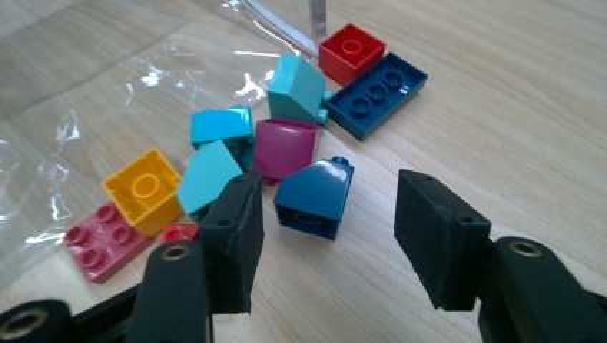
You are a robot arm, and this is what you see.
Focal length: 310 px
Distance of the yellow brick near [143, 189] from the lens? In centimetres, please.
That's 15.8 centimetres.

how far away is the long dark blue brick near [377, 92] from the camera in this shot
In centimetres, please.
20.1 centimetres, roughly.

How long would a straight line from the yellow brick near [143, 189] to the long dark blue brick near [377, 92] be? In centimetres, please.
The distance is about 14.9 centimetres.

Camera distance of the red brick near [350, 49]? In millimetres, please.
Somewhere near 207 millimetres.

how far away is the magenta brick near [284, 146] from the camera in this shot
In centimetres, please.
About 16.0 centimetres from the camera.

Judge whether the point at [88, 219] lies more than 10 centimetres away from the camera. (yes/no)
yes

